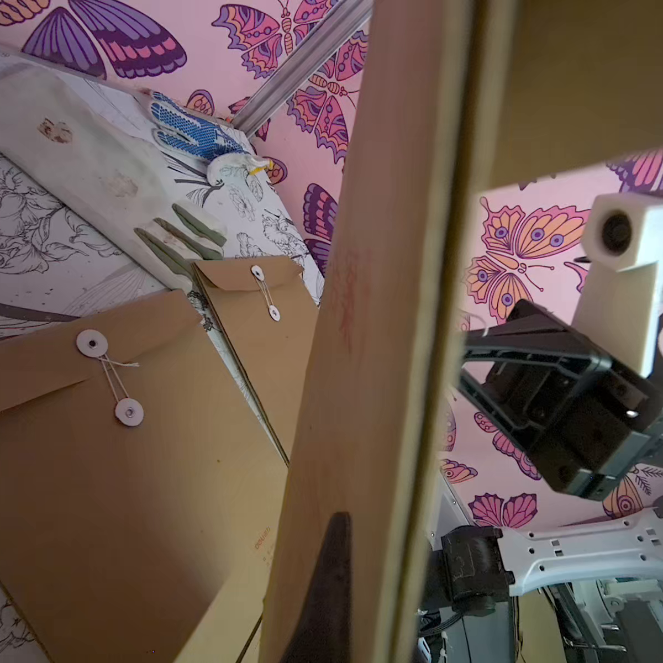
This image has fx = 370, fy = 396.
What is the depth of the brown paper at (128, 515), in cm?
27.5
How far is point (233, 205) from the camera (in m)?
0.61
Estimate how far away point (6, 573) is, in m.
0.23
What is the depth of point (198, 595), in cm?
30.9
